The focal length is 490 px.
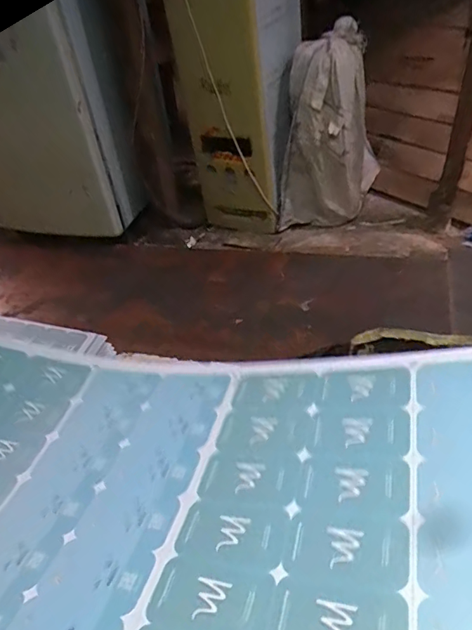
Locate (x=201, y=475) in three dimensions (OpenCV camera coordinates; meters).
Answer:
(-0.033, 0.156, 0.473)

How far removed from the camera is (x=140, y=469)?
1.609 ft

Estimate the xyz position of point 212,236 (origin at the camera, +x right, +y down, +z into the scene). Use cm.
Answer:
(-8.0, -26.5, 164.8)

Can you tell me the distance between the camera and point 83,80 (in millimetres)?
1407

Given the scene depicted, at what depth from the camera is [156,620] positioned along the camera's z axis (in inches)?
14.34

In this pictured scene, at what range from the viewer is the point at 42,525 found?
0.461 meters

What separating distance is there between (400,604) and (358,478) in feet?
0.341

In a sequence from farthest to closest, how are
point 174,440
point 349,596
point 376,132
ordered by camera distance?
1. point 376,132
2. point 174,440
3. point 349,596

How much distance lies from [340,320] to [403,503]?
0.924 meters

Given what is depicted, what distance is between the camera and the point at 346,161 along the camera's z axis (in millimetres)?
1508

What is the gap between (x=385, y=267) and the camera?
1423 mm

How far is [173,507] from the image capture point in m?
0.451

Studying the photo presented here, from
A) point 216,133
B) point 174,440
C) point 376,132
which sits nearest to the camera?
point 174,440

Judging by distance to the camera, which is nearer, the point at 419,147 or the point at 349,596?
the point at 349,596

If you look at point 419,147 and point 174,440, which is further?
point 419,147

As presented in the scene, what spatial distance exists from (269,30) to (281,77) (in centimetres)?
13.2

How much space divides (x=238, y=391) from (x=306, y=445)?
0.385 feet

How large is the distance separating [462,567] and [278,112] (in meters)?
1.390

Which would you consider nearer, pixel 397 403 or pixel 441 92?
pixel 397 403

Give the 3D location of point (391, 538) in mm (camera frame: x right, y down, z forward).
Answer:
(119, 170, 371)

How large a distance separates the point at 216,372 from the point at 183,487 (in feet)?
0.520

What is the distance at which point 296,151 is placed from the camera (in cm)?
155.5

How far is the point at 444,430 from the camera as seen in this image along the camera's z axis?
0.424 m
